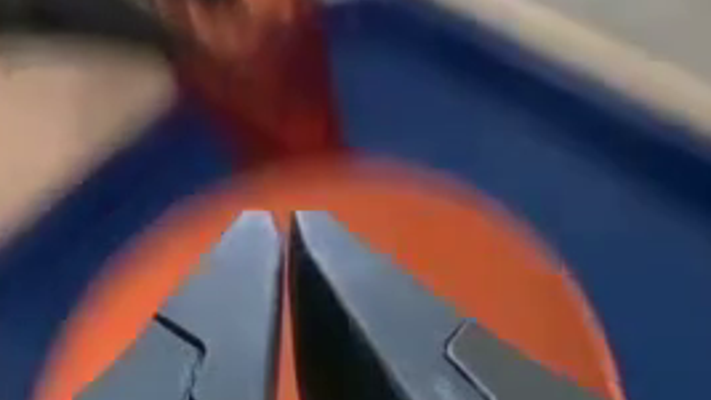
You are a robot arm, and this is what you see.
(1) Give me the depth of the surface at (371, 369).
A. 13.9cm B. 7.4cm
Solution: B
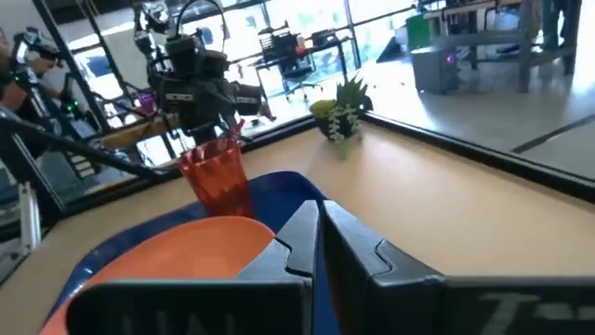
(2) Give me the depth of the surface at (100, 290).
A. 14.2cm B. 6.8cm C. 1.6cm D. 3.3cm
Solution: D
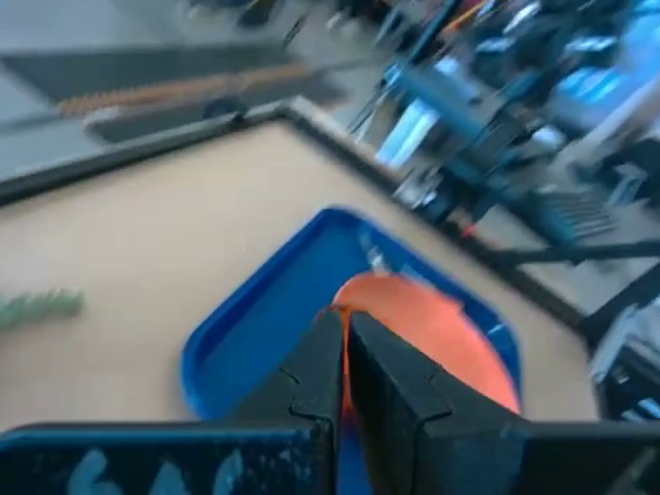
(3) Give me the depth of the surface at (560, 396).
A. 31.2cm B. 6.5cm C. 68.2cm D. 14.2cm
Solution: C
